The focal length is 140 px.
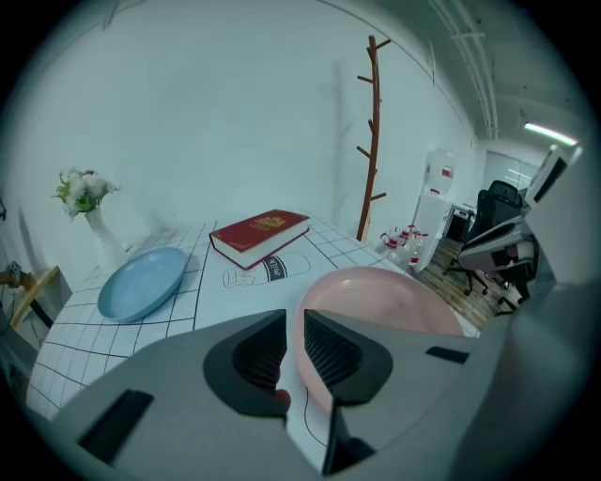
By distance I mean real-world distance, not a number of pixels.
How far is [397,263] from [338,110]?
1.039 m

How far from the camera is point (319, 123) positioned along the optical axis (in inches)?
22.40

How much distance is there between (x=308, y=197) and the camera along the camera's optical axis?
0.726 metres

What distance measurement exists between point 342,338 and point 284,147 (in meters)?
0.696

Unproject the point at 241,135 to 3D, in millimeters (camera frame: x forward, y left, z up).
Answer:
(486, 229, 432)

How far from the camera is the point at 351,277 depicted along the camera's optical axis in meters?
0.245

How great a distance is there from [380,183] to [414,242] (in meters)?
0.627

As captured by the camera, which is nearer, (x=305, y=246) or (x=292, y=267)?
(x=292, y=267)

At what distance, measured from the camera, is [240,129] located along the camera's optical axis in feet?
1.548

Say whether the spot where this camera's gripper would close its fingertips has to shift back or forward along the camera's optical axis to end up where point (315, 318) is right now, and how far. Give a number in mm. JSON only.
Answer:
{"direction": "back", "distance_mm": 20}

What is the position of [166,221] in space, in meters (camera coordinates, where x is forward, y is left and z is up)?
(0.505, 0.593, 0.084)

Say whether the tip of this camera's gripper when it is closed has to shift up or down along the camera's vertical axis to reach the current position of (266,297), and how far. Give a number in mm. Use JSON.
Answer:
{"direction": "down", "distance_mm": 50}

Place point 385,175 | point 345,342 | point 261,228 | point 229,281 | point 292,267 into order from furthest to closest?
point 385,175 > point 261,228 > point 292,267 > point 229,281 > point 345,342

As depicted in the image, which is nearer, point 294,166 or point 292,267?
point 292,267

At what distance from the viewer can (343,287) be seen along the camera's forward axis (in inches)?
9.19

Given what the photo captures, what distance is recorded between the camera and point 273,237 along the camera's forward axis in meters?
0.347

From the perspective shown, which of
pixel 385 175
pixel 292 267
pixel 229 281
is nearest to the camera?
pixel 229 281

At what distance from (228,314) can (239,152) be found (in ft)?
1.950

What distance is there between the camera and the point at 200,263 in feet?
1.035

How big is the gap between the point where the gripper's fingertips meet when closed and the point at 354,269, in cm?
17.0

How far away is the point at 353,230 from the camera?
0.956 metres

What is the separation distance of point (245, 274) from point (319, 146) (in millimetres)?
675

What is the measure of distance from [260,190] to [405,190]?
118.0 centimetres

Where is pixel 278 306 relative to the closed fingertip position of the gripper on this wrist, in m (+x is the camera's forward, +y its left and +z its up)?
(0.113, 0.039, -0.059)

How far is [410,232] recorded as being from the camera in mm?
1097

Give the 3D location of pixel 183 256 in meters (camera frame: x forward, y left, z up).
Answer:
(0.287, 0.275, -0.042)
